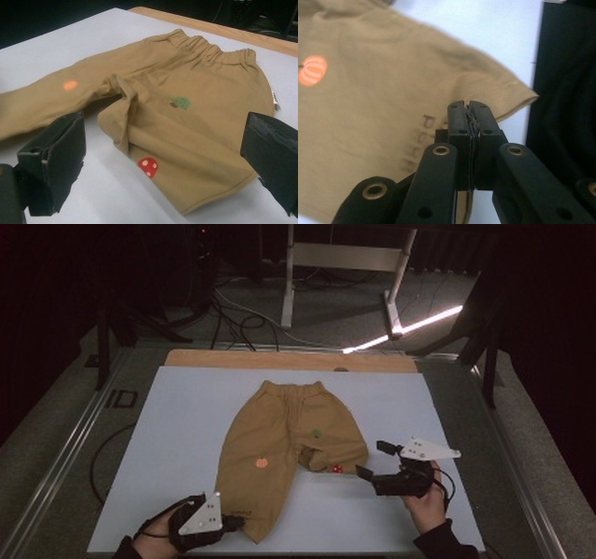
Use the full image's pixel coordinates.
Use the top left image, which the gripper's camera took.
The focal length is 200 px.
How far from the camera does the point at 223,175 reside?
0.580 ft

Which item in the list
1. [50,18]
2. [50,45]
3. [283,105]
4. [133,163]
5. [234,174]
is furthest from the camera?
[50,18]

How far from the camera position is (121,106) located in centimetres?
19.0

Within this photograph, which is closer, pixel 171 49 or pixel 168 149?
pixel 168 149

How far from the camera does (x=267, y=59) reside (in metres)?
0.357

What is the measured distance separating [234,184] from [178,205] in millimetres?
51

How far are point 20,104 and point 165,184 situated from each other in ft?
0.839

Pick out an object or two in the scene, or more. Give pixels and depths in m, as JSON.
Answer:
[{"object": "green tree", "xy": [181, 102], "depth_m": 0.278}, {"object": "red mushroom", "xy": [147, 167], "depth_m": 0.195}]

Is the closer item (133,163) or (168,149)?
(168,149)

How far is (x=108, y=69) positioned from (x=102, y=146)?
0.172m

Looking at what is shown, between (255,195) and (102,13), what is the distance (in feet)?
2.023

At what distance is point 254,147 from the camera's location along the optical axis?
0.286ft

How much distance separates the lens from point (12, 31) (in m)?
0.556

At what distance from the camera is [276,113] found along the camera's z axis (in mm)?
264

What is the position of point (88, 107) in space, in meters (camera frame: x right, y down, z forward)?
(-0.091, -0.006, 0.301)

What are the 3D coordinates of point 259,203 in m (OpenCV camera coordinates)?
(0.101, 0.083, 0.186)

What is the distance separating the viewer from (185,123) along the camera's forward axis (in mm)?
249

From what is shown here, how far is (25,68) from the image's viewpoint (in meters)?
0.408
